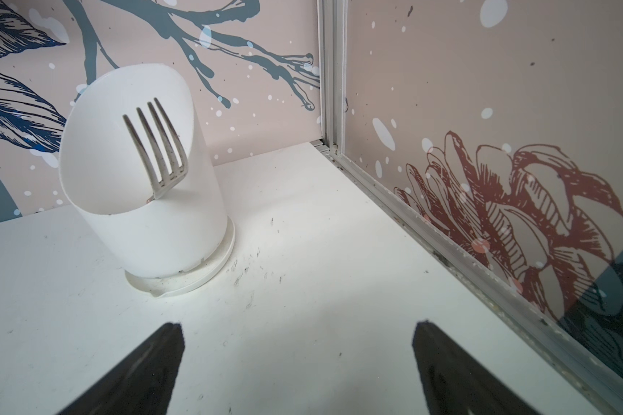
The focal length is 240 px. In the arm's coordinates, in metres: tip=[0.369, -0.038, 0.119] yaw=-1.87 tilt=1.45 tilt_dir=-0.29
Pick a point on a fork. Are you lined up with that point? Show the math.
Fork: at (172, 177)
Going straight down, the gripper lands: below the image
Gap right in the image ≈ -0.078 m
Gap up in the image ≈ 0.085 m
Image right, in the arm's axes = (cos(yaw), sin(yaw)) = (cos(-1.87), sin(-1.87)) = (-0.295, -0.956)
Image up, in the arm's axes = (-sin(yaw), cos(yaw)) = (0.956, -0.295)
Move = gap right × image right + gap up × image up = -0.078 × (-0.295, -0.956) + 0.085 × (0.956, -0.295) = (0.104, 0.049) m
Target = tip + move = (0.369, -0.038) + (0.104, 0.049) = (0.473, 0.011) m
Length of the move = √(0.104² + 0.049²) = 0.115 m
Lined up (within 0.02 m)? 0.115 ≥ 0.02, so no
